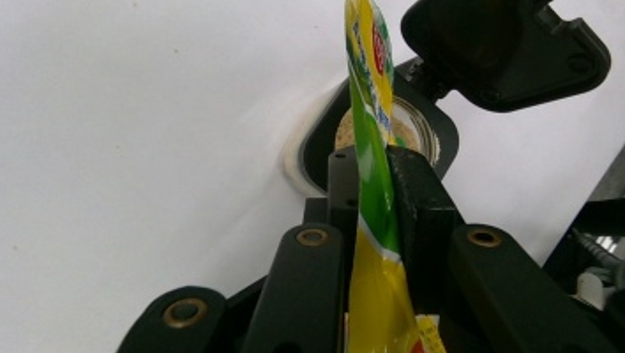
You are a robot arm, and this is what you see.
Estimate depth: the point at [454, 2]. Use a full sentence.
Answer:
From the viewpoint of this photo, the point at [454, 2] is 153 millimetres away.
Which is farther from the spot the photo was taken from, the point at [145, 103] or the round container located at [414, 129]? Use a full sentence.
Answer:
Given the point at [145, 103] and the round container located at [414, 129], the farther one from the lens is the point at [145, 103].
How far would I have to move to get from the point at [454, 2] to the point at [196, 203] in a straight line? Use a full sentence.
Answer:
distance from the point at [454, 2] to the point at [196, 203] is roughly 191 millimetres
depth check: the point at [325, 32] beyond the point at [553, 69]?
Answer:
yes
